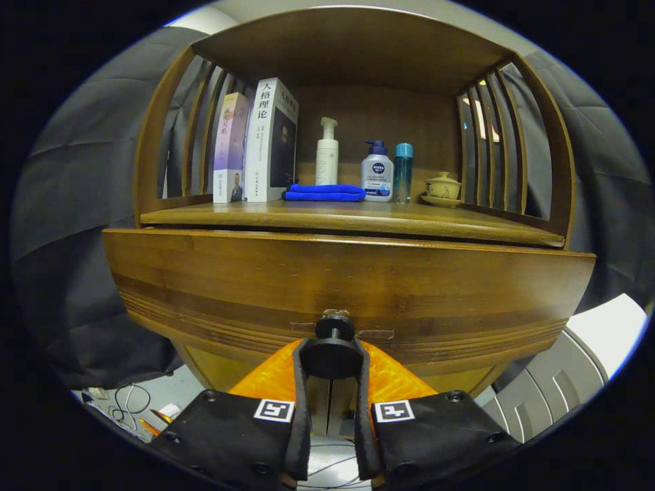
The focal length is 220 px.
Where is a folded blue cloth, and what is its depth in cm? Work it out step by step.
Pixel: (325, 194)
Edge pixels: (284, 192), (366, 193)
Apparent span = √((366 − 284)² + (193 − 192)²) = 82 px
Real span ≈ 13.7 cm
Depth = focal length × real span ÷ apparent span = 220 × 13.7 ÷ 82 = 36.8 cm
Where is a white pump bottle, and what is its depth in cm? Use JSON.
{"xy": [327, 153], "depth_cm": 38.9}
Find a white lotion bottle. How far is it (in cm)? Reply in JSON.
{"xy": [378, 174], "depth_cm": 38.8}
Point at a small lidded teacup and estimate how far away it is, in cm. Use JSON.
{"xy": [442, 188], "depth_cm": 40.5}
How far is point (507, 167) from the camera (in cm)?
27.4
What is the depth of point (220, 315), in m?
0.19
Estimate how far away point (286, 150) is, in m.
0.38
